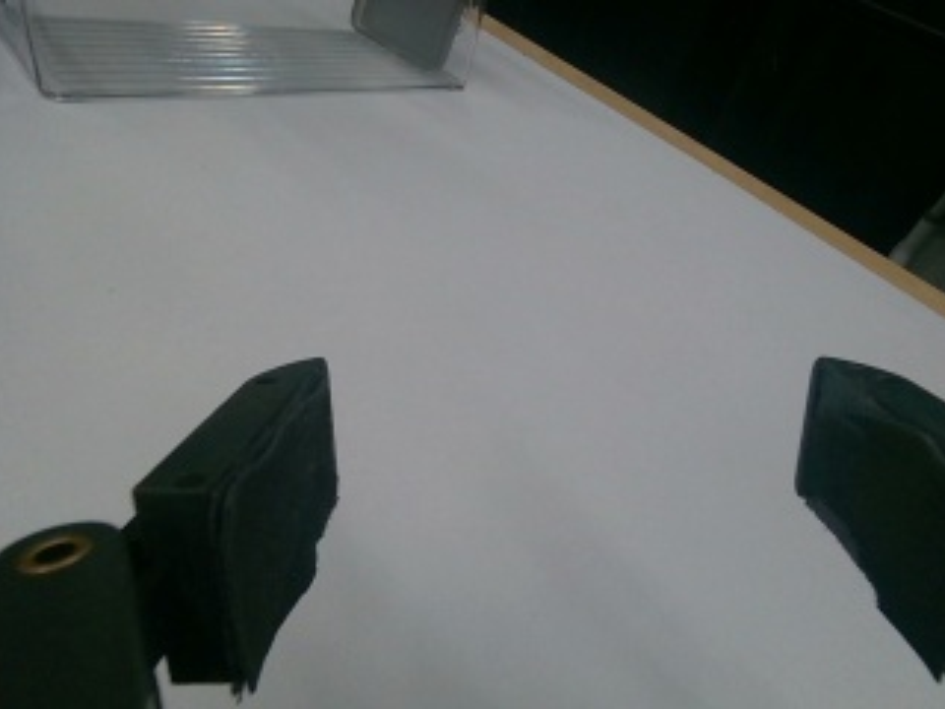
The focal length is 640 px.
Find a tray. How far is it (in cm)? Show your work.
Pixel: (225, 57)
Edge pixels: (13, 50), (471, 50)
Size in pixels = 471 - 13 = 458 px
Real size ≈ 25.3 cm
Depth = focal length × real size / size in pixels = 640 × 25.3 / 458 = 35.4 cm
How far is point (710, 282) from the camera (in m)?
0.34
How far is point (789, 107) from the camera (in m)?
1.54
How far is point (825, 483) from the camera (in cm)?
8.8
